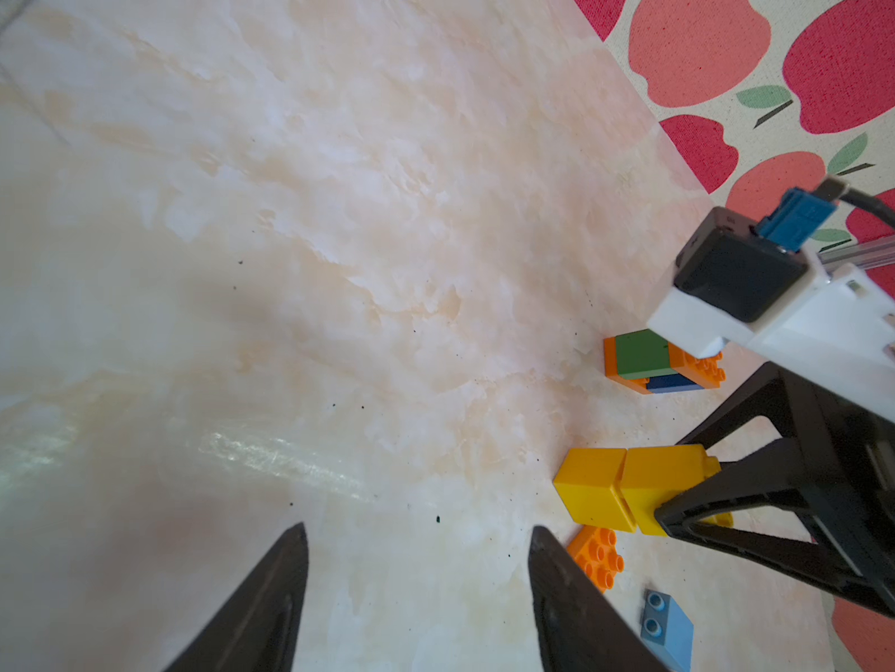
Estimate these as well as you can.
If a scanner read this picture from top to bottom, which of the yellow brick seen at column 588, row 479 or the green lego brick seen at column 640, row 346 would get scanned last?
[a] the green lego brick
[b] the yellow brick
b
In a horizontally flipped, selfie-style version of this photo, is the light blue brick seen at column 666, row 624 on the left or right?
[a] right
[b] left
b
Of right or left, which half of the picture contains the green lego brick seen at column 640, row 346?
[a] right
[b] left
a
